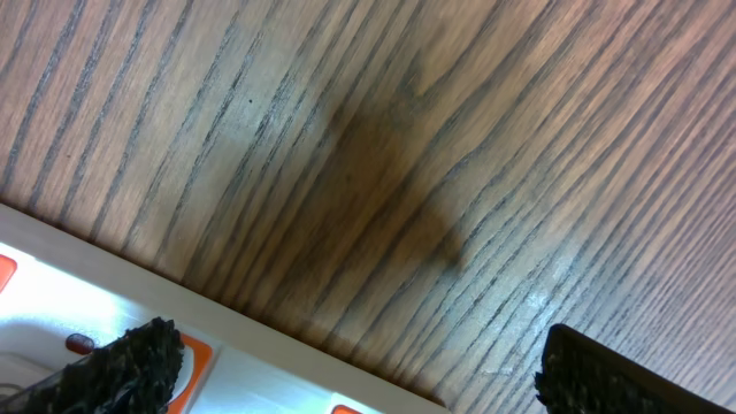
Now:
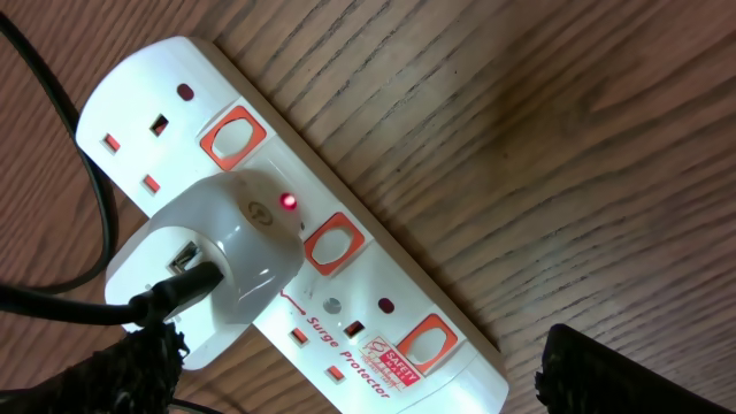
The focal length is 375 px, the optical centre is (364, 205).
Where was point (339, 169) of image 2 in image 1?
[161, 265]
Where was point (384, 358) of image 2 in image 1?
out of view
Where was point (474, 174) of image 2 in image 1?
[323, 210]
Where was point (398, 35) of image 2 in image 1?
[163, 79]
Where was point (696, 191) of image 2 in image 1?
[560, 143]
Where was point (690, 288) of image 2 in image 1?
[600, 246]
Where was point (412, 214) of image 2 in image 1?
[273, 284]
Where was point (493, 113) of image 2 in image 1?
[314, 133]
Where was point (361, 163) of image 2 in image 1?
[185, 247]
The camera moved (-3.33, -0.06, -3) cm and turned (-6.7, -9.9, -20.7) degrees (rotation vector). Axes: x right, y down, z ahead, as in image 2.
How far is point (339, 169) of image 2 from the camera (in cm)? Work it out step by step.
In image 1: (161, 265)
Lens distortion: small
Without the rotation = (161, 265) rotated by (6.7, 9.9, 20.7) degrees = (238, 160)
Parallax in x = 238 - 339 = -101 px
Pixels from centre = 238 - 364 = -126 px
Depth = (focal length * move right - pixels from centre * move ahead) / parallax = (375 * (-3.33) - (-126) * (-3)) / (-101) = (-1248.75 - 378) / (-101) = -1626.75 / (-101) = 16.1 cm
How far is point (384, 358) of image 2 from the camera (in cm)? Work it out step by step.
In image 1: out of view, so can't triangulate
Depth by eye ~ 15.0 cm
